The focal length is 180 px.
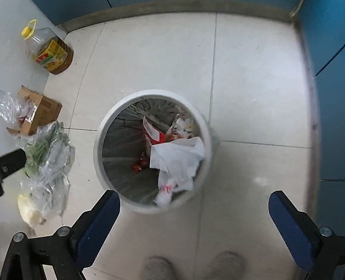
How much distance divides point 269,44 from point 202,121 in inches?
19.66

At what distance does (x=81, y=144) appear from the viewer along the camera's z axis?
669mm

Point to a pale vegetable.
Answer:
(28, 211)

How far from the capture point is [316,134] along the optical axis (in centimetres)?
46.0

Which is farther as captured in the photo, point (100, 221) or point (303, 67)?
point (303, 67)

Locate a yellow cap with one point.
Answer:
(27,32)

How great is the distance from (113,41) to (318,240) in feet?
2.928

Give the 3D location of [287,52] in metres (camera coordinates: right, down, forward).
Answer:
(0.420, -0.330, 0.536)

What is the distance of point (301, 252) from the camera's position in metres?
0.058

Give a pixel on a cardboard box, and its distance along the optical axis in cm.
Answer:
[39,110], 63.0 cm

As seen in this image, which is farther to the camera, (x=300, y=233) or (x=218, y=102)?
(x=218, y=102)

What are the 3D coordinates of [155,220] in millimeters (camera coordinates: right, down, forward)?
(-62, 257, 559)

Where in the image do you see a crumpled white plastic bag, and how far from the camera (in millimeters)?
(179,161), 332 millimeters

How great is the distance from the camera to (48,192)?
600mm

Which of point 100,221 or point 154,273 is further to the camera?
point 154,273

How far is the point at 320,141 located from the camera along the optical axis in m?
0.431

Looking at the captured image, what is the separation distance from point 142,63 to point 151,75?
6.9 centimetres

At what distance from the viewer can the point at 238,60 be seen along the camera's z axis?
579 mm

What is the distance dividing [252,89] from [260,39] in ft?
0.762

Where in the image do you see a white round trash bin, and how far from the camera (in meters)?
(99,146), 0.376 meters

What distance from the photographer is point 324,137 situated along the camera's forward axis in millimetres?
409

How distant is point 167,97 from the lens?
350mm
